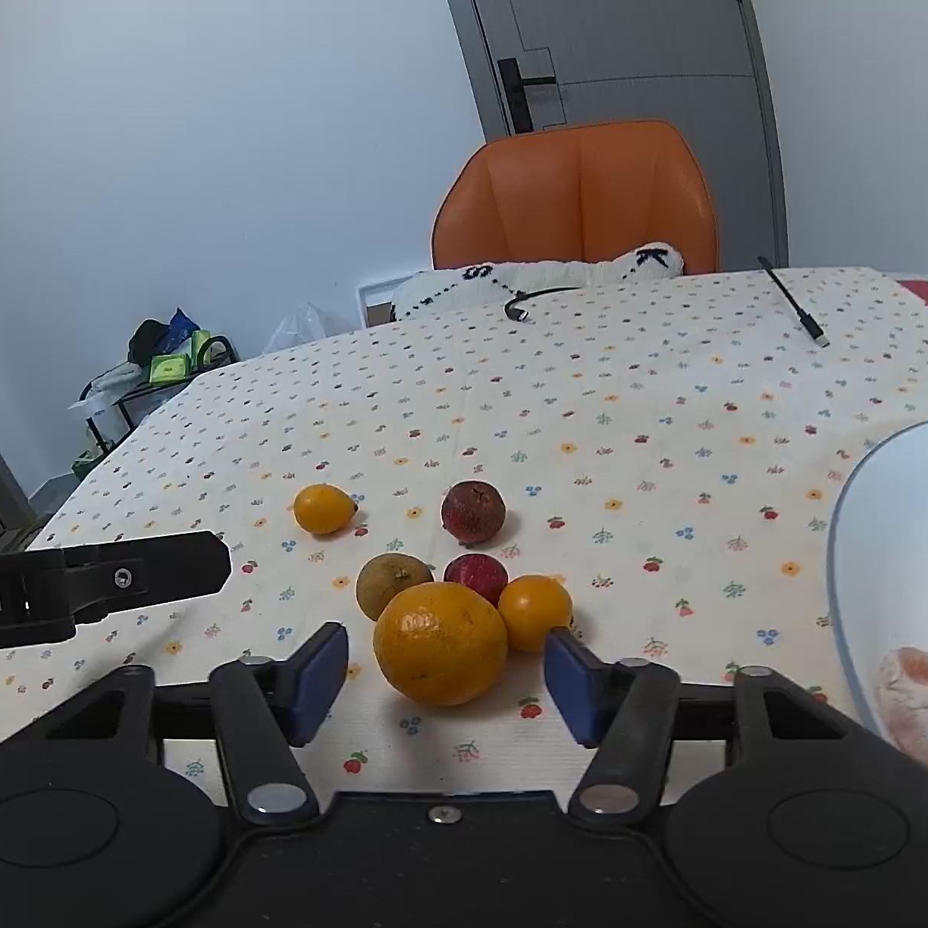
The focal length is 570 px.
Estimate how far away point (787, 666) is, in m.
0.146
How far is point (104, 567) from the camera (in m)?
0.123
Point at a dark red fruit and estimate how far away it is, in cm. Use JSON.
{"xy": [471, 512], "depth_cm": 22.2}
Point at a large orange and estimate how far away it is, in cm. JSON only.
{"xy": [440, 644], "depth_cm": 14.9}
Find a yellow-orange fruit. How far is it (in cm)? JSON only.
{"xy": [321, 509], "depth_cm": 25.3}
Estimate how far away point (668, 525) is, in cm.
21.1
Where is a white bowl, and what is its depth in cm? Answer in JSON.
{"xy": [883, 515], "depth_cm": 14.4}
